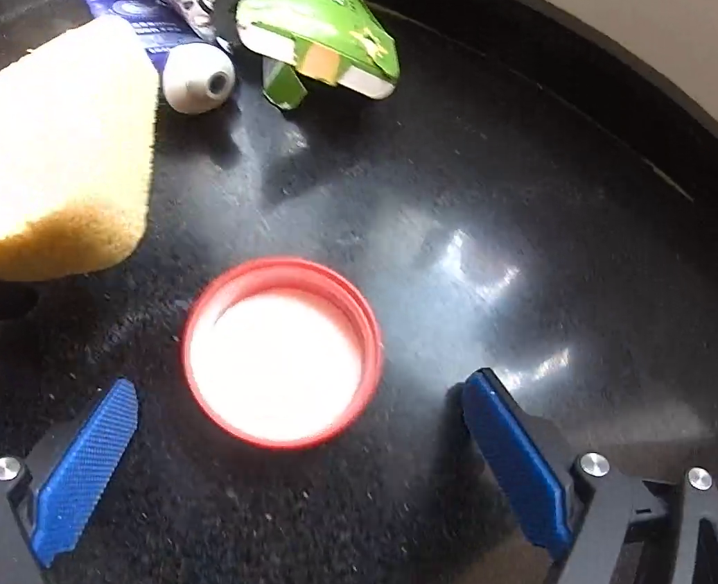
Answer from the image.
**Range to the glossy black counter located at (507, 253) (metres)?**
0.144 metres

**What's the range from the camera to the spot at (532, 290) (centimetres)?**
13.9 centimetres

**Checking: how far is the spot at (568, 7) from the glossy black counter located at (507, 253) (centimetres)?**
13.7 centimetres

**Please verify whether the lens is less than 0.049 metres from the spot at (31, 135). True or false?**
false

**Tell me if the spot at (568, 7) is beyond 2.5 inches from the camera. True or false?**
true

